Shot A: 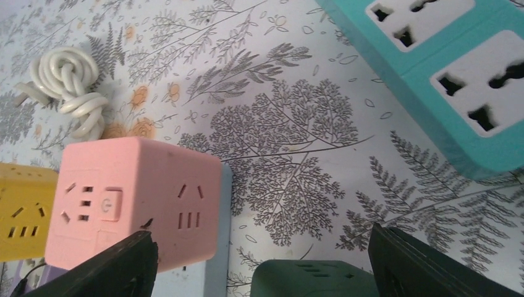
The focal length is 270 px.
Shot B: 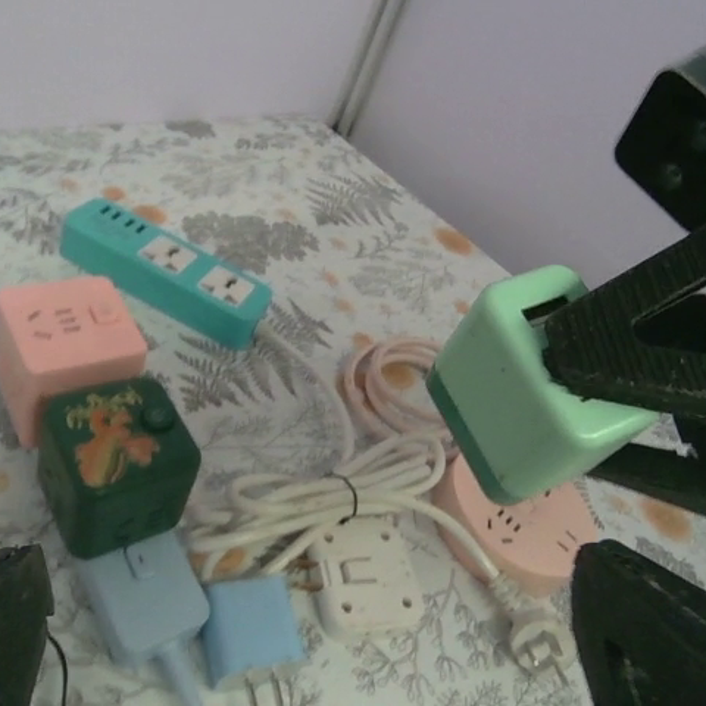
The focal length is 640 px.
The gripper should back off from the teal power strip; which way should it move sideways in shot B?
Right.

